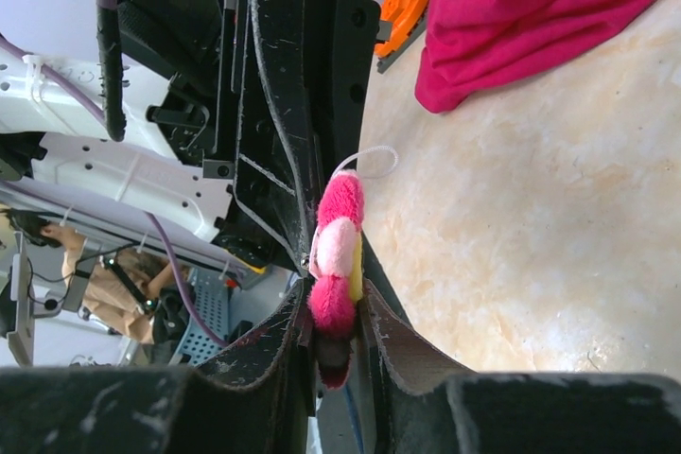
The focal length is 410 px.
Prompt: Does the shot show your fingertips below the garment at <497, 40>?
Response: yes

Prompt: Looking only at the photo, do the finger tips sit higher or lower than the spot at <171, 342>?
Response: higher

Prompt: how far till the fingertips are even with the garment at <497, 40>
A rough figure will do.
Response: 27 cm

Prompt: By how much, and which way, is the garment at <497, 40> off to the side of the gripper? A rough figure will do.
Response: 13 cm right

